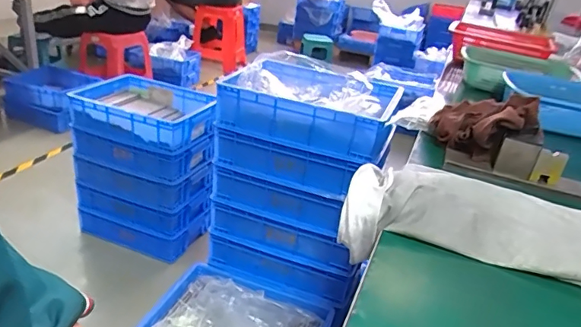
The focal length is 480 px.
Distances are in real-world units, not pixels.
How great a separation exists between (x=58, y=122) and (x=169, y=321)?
142.1 centimetres

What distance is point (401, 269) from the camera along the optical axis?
550mm

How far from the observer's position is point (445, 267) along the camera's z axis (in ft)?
1.759

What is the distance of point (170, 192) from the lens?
144.0 cm

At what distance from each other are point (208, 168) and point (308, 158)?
0.574 m

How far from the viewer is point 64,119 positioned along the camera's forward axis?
7.067ft

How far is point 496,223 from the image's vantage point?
0.557 meters

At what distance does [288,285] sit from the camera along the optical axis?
1.219 m

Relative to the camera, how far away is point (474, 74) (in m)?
1.135

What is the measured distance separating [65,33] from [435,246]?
238.1 centimetres

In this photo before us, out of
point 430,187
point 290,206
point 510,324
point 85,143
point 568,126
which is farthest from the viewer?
point 85,143

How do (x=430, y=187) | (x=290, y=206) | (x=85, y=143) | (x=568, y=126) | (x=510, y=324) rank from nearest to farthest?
1. (x=510, y=324)
2. (x=430, y=187)
3. (x=568, y=126)
4. (x=290, y=206)
5. (x=85, y=143)

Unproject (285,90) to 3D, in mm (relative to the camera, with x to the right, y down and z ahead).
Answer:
(-12, -175, 1141)

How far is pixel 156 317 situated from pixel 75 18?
5.662 feet

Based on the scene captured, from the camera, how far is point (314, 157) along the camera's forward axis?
104.6cm

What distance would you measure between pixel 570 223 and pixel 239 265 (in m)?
0.833

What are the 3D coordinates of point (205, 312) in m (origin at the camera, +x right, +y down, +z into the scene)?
(-0.199, 0.351, 1.122)

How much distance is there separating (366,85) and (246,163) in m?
0.337

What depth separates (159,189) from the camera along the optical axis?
4.643 feet

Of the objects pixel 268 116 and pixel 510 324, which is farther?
pixel 268 116

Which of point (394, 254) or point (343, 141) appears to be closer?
point (394, 254)

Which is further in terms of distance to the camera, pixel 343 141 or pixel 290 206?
pixel 290 206

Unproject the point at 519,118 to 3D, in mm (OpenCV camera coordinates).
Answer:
(334, -66, 699)
